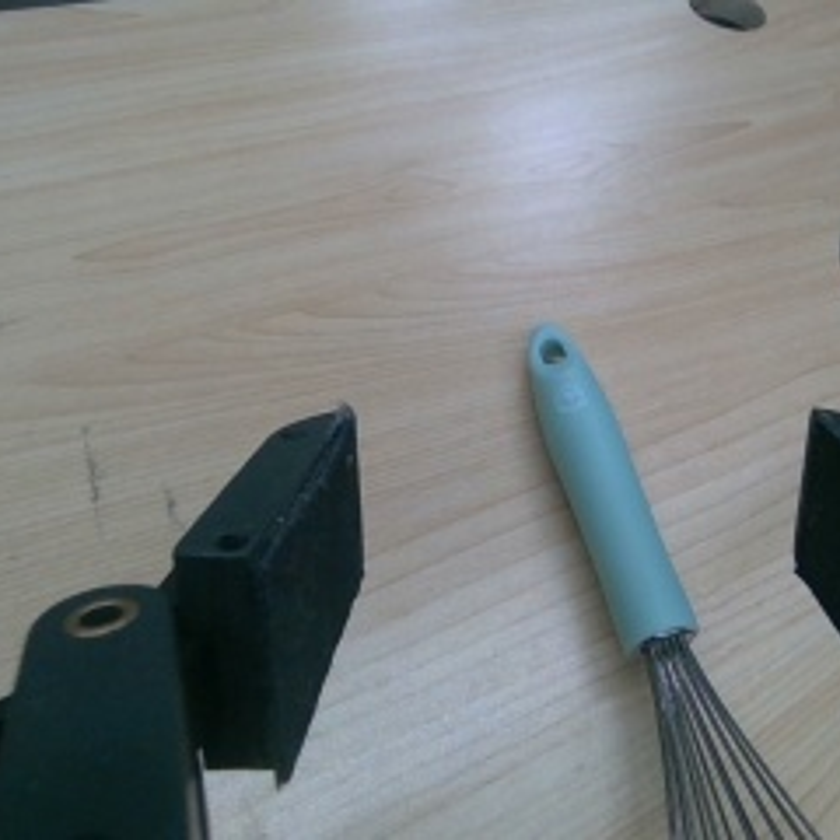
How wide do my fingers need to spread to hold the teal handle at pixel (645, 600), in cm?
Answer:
Around 2.2 cm.
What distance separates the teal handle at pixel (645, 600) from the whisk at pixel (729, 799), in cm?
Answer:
Around 5.6 cm.
